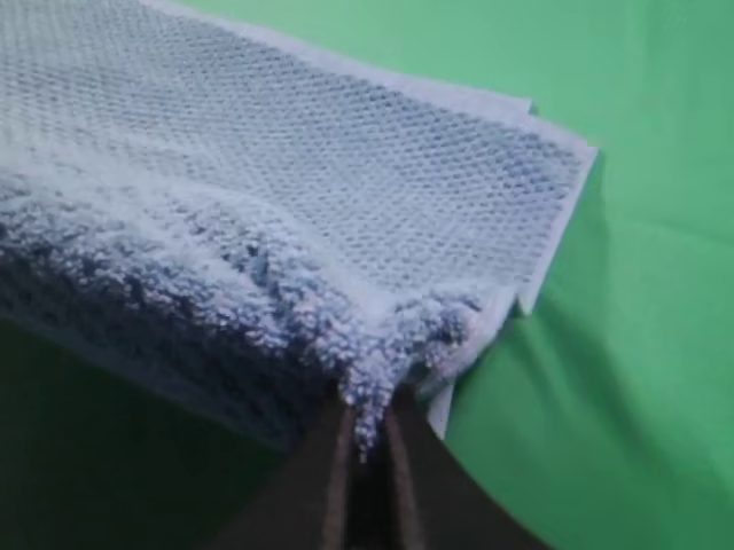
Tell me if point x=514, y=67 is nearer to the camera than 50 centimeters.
Yes

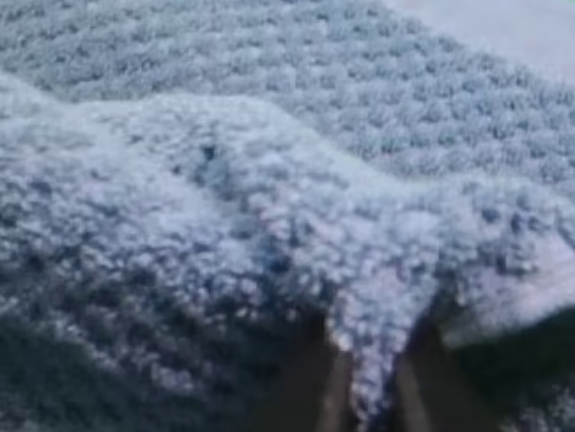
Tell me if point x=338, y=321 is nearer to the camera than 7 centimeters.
No

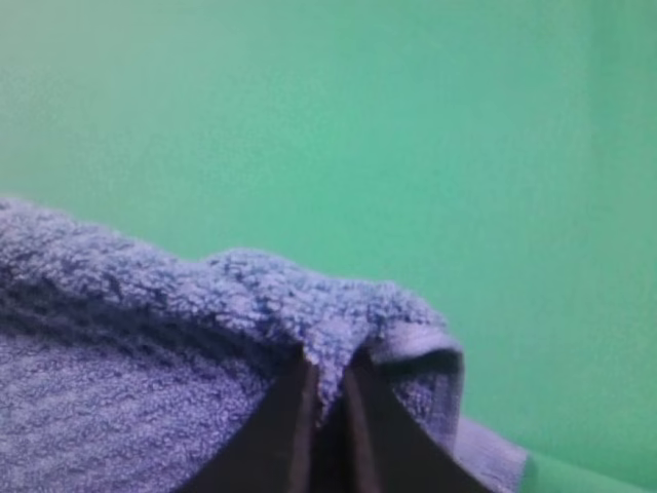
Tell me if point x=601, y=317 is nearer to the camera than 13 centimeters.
No

